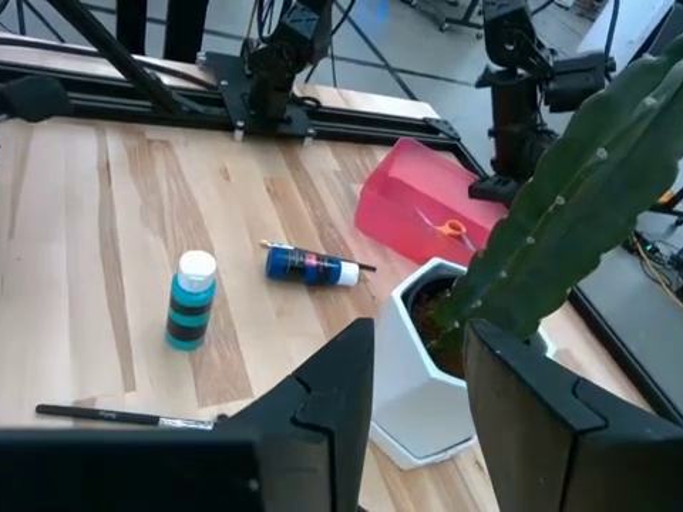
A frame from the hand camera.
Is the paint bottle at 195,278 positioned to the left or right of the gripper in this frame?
Left
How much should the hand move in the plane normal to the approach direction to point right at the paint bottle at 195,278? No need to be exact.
15 centimeters left, then 8 centimeters down
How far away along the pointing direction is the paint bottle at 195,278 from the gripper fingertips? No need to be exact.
23 centimeters
